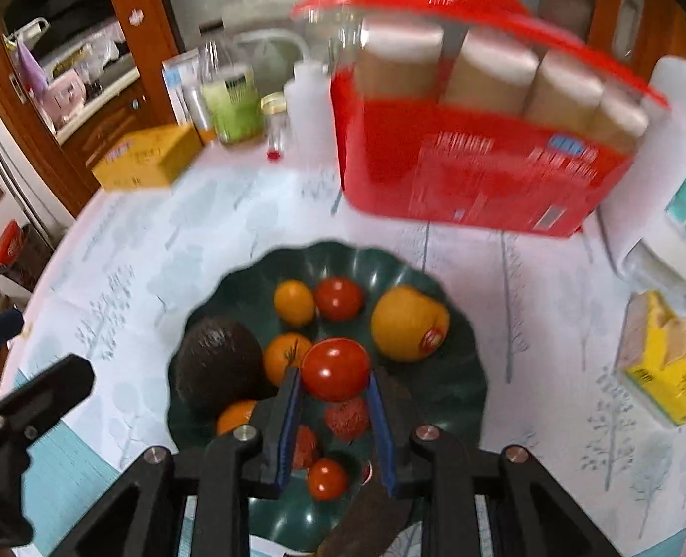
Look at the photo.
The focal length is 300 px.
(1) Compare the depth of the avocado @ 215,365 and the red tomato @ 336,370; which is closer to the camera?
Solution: The red tomato.
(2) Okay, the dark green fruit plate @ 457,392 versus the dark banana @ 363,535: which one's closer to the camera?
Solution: The dark banana.
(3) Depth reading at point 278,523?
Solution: Approximately 15.3 centimetres.
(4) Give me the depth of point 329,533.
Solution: Approximately 13.2 centimetres.
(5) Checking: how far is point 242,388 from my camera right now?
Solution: Approximately 18.7 centimetres.
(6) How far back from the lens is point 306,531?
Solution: Approximately 14.9 centimetres.
